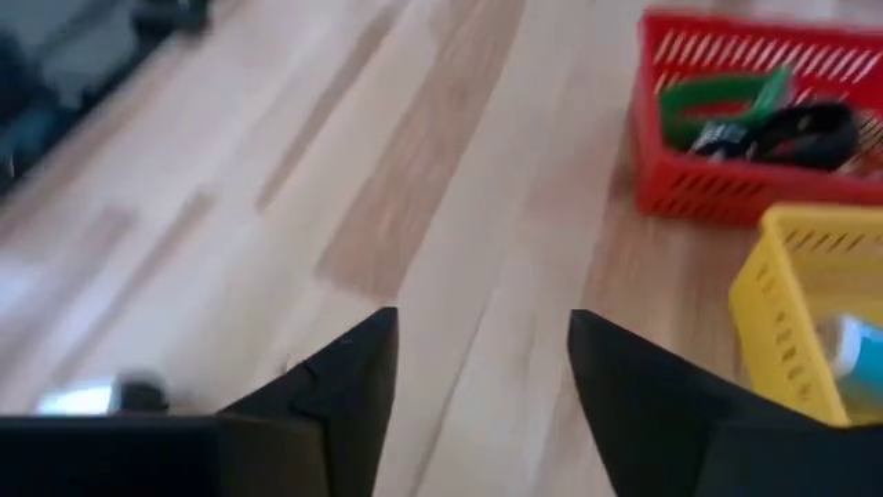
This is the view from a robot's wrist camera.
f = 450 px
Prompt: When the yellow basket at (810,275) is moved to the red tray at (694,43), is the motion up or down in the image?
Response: Up.

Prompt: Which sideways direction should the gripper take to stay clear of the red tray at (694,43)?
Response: Left.

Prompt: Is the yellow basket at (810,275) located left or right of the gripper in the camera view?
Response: Right.

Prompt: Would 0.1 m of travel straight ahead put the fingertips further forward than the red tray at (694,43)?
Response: No.

